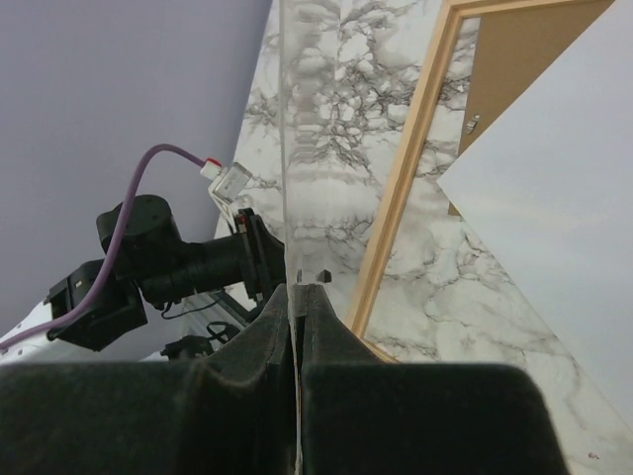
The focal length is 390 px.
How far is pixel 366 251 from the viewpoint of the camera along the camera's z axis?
50.2 centimetres

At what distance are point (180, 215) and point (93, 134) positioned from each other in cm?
21.6

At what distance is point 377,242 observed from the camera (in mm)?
480

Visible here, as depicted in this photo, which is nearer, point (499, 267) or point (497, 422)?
point (497, 422)

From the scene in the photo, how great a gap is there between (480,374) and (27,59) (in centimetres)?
77.3

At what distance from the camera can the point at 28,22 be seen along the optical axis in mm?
575

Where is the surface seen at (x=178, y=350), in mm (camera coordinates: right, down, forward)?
(-208, 165, 573)

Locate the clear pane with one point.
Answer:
[285, 148]

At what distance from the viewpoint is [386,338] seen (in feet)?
1.54

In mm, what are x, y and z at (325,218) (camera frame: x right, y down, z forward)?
(10, -31, 570)

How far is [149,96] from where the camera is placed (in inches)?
27.72

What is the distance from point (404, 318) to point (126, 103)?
60.0 centimetres

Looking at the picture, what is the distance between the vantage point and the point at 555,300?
1.118ft

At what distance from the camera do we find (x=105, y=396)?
0.03 m

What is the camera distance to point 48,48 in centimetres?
59.8

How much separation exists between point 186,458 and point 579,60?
0.44 metres

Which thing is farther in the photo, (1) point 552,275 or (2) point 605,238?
(1) point 552,275

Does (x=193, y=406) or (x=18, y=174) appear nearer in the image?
(x=193, y=406)
